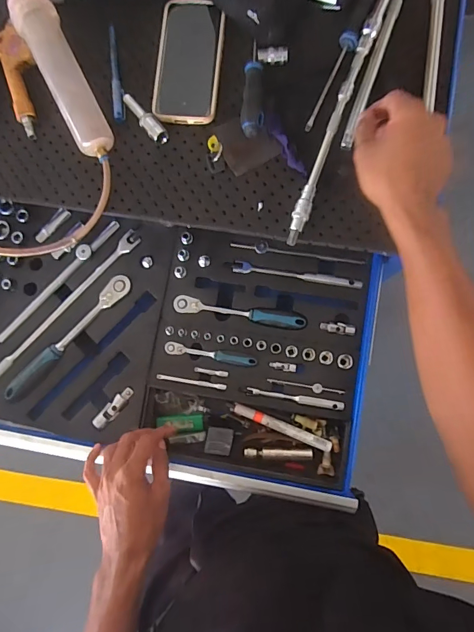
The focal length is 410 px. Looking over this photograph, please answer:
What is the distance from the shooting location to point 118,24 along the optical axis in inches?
21.60

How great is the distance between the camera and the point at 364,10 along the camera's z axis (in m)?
0.516

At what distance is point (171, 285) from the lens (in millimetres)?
596

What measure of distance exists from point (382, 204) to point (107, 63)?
0.426m

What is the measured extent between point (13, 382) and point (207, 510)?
33.1cm

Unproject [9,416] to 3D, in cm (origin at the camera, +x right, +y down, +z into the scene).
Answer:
(-33.0, 14.6, 58.8)

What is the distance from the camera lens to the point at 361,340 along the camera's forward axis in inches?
22.14

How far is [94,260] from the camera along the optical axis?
60.7 cm

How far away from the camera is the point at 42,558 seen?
5.056 ft

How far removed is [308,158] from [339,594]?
453 mm

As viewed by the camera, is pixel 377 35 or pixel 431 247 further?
pixel 377 35

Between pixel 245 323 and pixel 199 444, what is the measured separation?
0.609ft

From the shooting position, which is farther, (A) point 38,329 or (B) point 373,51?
(A) point 38,329

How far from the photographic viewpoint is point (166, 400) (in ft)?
1.899

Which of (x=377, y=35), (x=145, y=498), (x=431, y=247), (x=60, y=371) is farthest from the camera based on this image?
(x=60, y=371)

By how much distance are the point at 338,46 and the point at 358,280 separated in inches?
11.96

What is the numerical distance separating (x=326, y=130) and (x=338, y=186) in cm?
7.2

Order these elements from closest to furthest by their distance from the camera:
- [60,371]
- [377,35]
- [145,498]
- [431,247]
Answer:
[431,247] → [145,498] → [377,35] → [60,371]

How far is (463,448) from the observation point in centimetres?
35.1

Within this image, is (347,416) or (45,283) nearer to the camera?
(347,416)

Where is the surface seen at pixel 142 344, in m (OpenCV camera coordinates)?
(-0.137, 0.042, 0.585)

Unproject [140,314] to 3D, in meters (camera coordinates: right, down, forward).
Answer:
(-0.141, -0.003, 0.594)

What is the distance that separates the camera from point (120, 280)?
0.597 m
